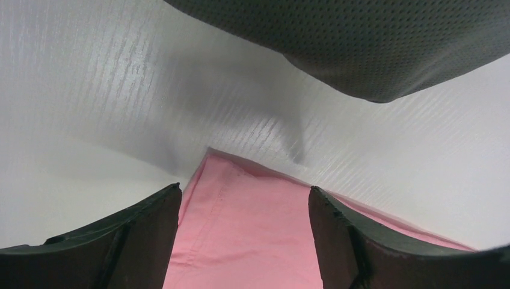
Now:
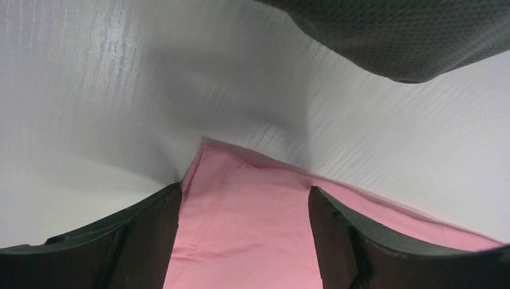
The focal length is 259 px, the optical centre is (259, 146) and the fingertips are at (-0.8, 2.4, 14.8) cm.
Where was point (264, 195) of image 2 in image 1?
[261, 202]
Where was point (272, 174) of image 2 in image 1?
[268, 183]
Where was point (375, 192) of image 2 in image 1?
[362, 202]
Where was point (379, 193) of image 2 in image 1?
[366, 203]
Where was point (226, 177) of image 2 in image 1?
[226, 184]
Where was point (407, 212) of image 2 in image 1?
[393, 221]
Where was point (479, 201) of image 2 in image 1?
[458, 212]
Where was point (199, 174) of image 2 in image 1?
[202, 181]
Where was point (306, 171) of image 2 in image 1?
[299, 180]
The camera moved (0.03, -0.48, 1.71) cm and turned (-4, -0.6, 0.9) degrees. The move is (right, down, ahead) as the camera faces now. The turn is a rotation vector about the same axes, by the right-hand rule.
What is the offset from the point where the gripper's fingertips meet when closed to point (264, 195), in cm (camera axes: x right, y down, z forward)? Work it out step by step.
Match in image 1: (261, 202)
Lens distortion: small
Corrected for the turn = (261, 202) rotated by (4, 0.6, -0.9) degrees = (264, 183)
Disparity in y = 183 - 195 = -12 px
Pixels from centre = 183 - 146 = 37 px
Depth = (focal length · move down - pixels from centre · move ahead) / disparity = (259 · (-0.48) - 37 · 1.71) / (-12) = (-124.32 - 63.27) / (-12) = -187.59 / (-12) = 15.6 cm
Right of the camera = (x - centre x) · depth / focal length = (264 - 259) · 15.6 / 259 = 0.3 cm
Down from the camera = (y - centre y) · depth / focal length = (195 - 146) · 15.6 / 259 = 3.0 cm
From the fingertips = (right, down, depth) - fingertips = (0.3, 3.0, 15.6) - (-0.8, 2.4, 14.8) = (1.1, 0.6, 0.8) cm
Between the fingers? yes
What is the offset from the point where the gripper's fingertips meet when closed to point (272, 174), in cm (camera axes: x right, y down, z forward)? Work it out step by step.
Match in image 1: (268, 183)
Lens distortion: small
Corrected for the turn = (268, 183) rotated by (4, 0.6, -0.9) degrees = (271, 165)
Disparity in y = 165 - 174 = -9 px, too small to triangulate
Depth by eye ≈ 15.0 cm
Right of the camera = (x - centre x) · depth / focal length = (272 - 259) · 15.0 / 259 = 0.8 cm
Down from the camera = (y - centre y) · depth / focal length = (174 - 146) · 15.0 / 259 = 1.6 cm
From the fingertips = (right, down, depth) - fingertips = (0.8, 1.6, 15.0) - (-0.8, 2.4, 14.8) = (1.6, -0.8, 0.2) cm
Between the fingers? maybe
